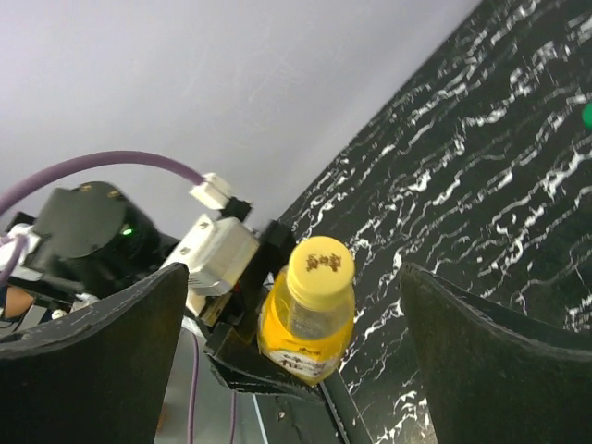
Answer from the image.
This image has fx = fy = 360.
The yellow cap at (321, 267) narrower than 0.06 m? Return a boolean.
True
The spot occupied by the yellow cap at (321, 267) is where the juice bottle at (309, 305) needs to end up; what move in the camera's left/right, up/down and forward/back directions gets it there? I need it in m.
0.005 m to the right; 0.019 m up; 0.006 m back.
